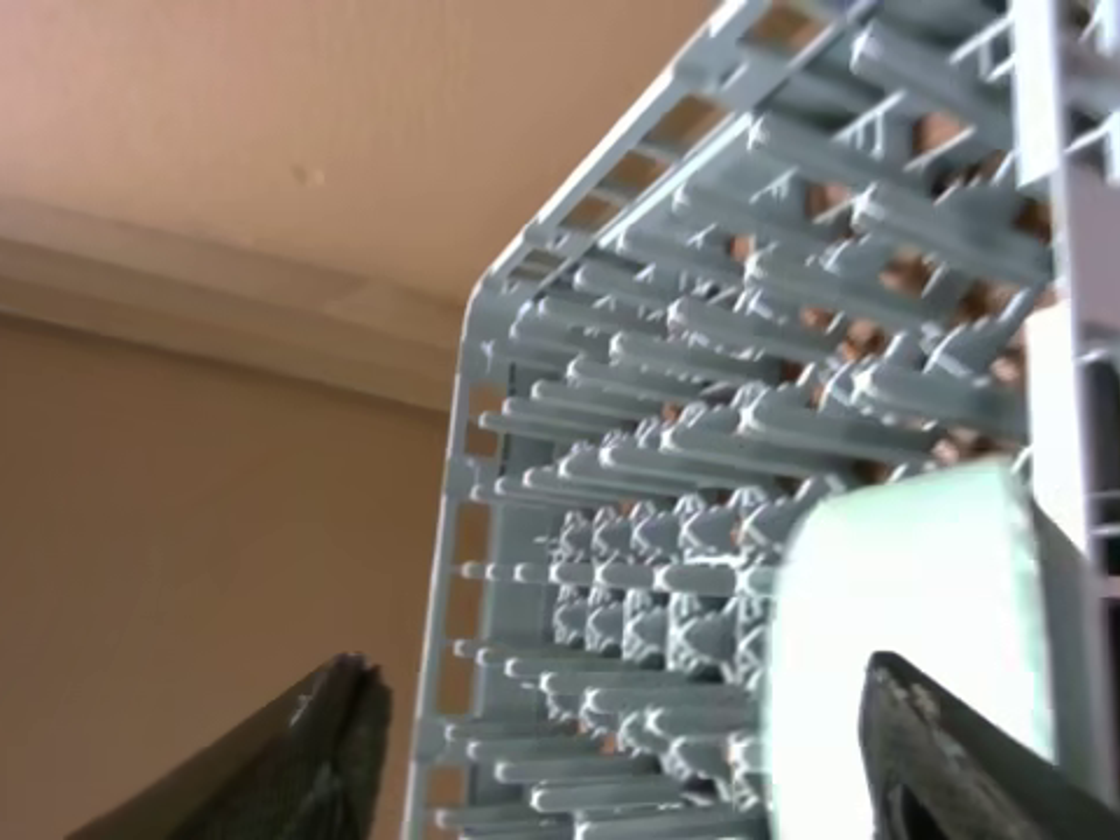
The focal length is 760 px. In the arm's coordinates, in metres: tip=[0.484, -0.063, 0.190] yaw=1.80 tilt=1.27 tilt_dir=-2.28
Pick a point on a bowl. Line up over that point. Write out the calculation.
Bowl: pixel (901, 631)
Going straight down, the gripper lands at: (1059, 711)
Gap right in the picture ~ -0.016 m
Gap up in the picture ~ 0.015 m
Picture right, in the arm's axes = (cos(yaw), sin(yaw)) = (cos(1.80), sin(1.80)) = (-0.227, 0.974)
Picture up, in the arm's axes = (-sin(yaw), cos(yaw)) = (-0.974, -0.227)
Move = gap right * picture right + gap up * picture up = -0.016 * (-0.227, 0.974) + 0.015 * (-0.974, -0.227) = (-0.011, -0.019) m
New position = tip + move = (0.484, -0.063) + (-0.011, -0.019) = (0.473, -0.082) m
Length of the move = sqrt((-0.011)**2 + (-0.019)**2) = 0.022 m
Lined up to begin with (within 0.02 m)? 0.022 >= 0.02, so no
